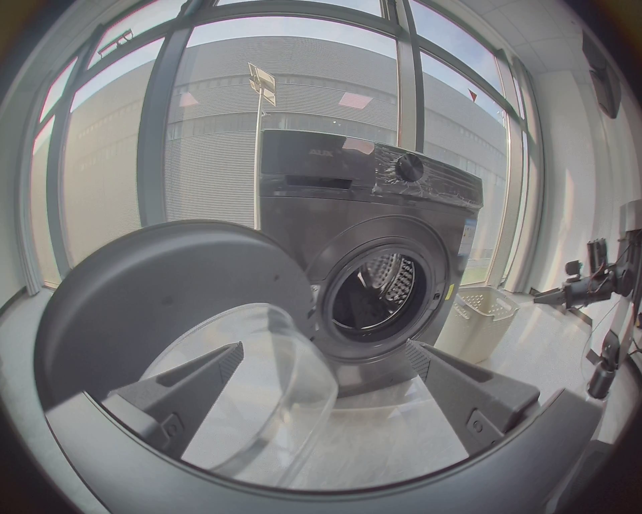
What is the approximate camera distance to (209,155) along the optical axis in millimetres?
748

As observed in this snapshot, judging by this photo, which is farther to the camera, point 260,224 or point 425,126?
point 425,126

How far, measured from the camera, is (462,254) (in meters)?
0.418

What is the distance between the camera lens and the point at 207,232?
0.129m

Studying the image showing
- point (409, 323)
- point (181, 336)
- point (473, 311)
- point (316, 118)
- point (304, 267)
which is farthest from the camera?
point (316, 118)

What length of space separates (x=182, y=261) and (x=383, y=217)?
340 mm

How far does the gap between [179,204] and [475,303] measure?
70.36 inches

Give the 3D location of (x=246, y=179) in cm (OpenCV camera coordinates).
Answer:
(-39.0, -40.5, 83.2)

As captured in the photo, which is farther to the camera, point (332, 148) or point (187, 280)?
point (332, 148)

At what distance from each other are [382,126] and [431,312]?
1.002m

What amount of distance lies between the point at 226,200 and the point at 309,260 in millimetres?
767

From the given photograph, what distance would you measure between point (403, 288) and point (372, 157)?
0.430 m

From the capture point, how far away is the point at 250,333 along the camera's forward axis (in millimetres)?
174

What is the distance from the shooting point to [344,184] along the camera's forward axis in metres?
0.299

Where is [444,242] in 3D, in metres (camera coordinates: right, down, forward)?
(0.322, -0.037, 0.390)

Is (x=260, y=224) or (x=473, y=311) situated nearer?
(x=260, y=224)

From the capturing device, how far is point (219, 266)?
0.442ft

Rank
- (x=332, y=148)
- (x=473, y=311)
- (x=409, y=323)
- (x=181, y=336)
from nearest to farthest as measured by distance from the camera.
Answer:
(x=181, y=336) → (x=332, y=148) → (x=409, y=323) → (x=473, y=311)

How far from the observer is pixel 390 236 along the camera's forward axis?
36.7 cm

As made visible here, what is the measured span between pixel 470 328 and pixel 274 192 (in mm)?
898

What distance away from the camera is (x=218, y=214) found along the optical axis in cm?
86.3

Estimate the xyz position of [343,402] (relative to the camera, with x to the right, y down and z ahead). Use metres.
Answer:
(0.090, 0.561, 0.540)

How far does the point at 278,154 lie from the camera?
264 mm
